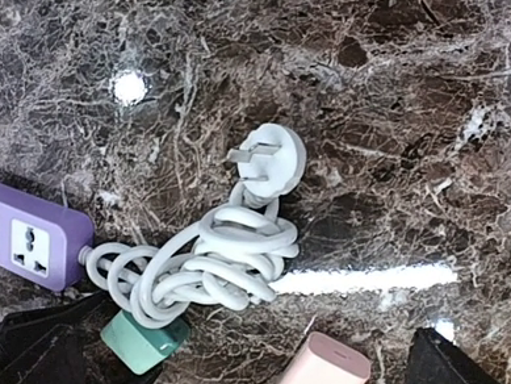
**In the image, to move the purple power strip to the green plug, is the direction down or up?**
down

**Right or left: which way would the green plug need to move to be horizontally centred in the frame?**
right

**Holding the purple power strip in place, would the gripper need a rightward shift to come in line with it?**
no

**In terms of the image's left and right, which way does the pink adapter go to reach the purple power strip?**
left

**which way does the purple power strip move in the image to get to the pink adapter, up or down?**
down

